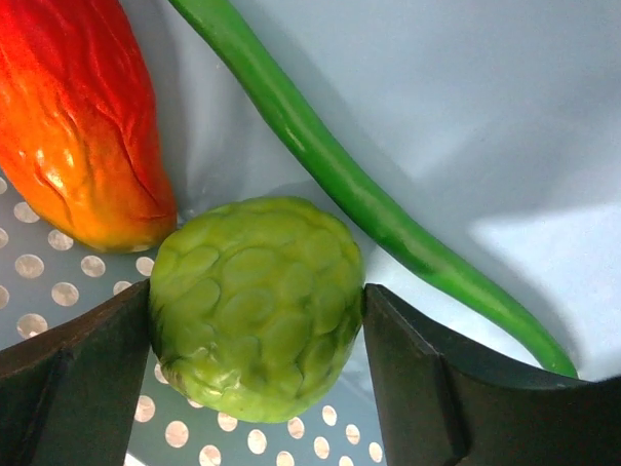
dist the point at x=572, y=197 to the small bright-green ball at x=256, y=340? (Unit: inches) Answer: 4.3in
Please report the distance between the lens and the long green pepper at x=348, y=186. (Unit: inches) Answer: 5.7in
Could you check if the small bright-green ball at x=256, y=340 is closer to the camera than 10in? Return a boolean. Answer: true
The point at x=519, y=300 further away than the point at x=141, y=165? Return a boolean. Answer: true
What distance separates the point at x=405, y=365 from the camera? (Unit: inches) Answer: 4.0in
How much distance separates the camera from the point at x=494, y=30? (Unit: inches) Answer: 5.0in
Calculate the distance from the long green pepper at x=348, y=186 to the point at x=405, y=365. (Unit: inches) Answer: 2.5in
